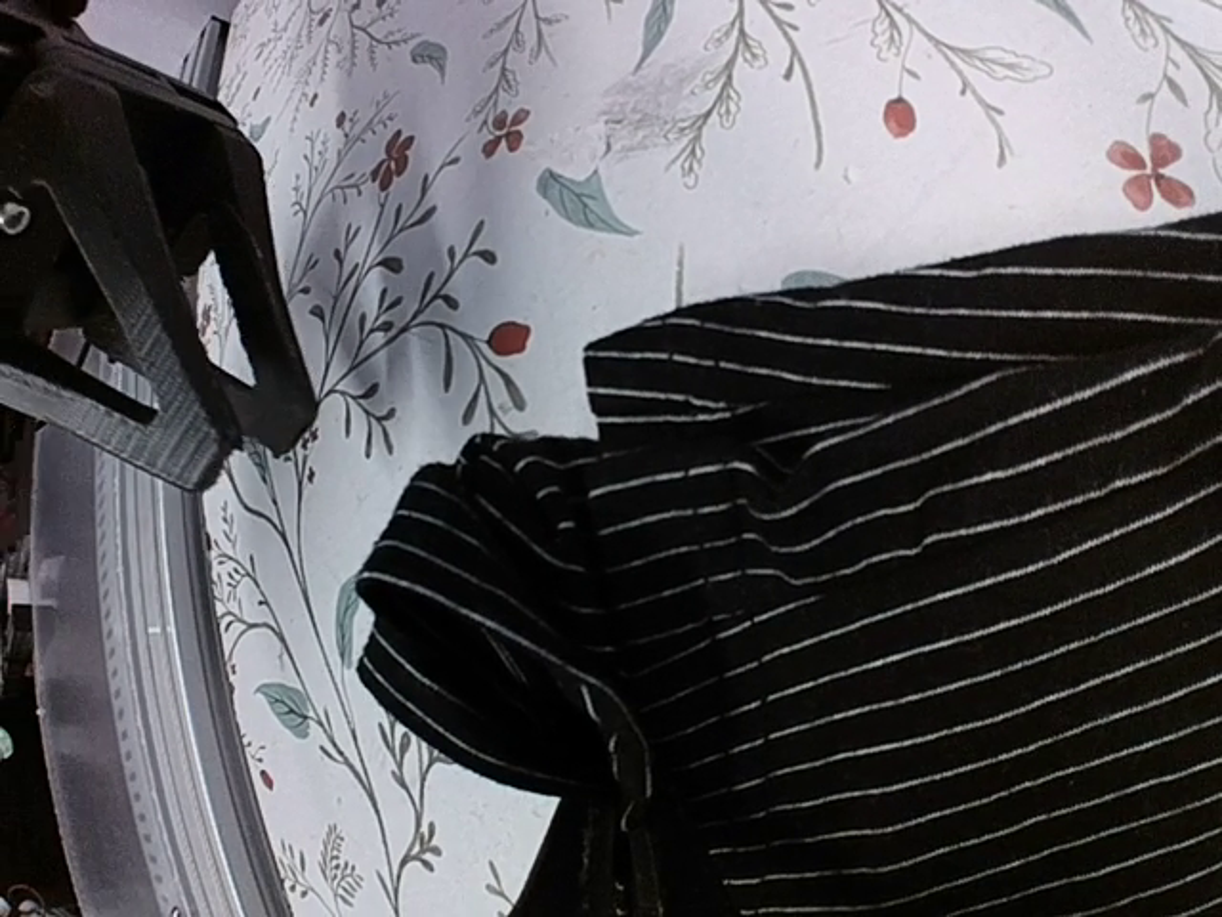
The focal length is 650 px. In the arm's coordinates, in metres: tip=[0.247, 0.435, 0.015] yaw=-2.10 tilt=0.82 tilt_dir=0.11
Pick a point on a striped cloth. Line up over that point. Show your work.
Striped cloth: at (854, 631)
Where the gripper would land: (646, 774)
Gap right in the picture ~ 0.036 m
Gap up in the picture ~ 0.025 m
Picture right, in the arm's axes = (cos(yaw), sin(yaw)) = (cos(-2.10), sin(-2.10)) = (-0.505, -0.863)
Picture up, in the arm's axes = (-sin(yaw), cos(yaw)) = (0.863, -0.505)
Move = gap right * picture right + gap up * picture up = 0.036 * (-0.505, -0.863) + 0.025 * (0.863, -0.505) = (0.003, -0.044) m
New position = tip + move = (0.247, 0.435) + (0.003, -0.044) = (0.250, 0.391) m
Length of the move = sqrt(0.003**2 + (-0.044)**2) = 0.044 m
Lined up already (within 0.02 m)? 0.044 >= 0.02, so no
